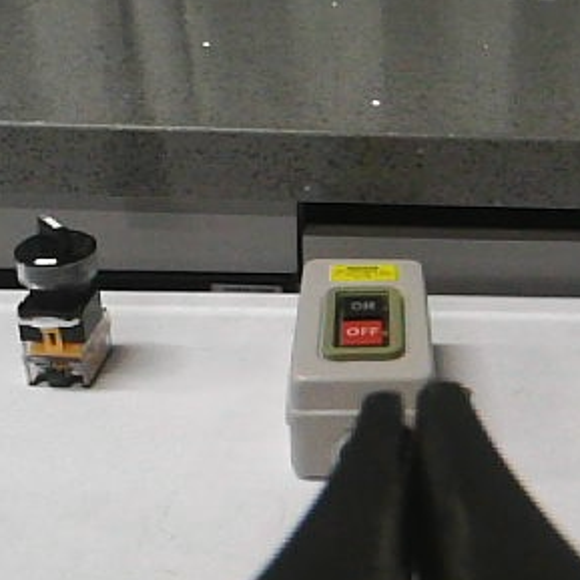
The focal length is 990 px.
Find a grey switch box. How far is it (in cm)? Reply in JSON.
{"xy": [360, 346], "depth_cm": 39.8}
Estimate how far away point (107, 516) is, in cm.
37.9
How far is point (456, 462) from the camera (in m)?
0.093
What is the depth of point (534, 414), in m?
0.446
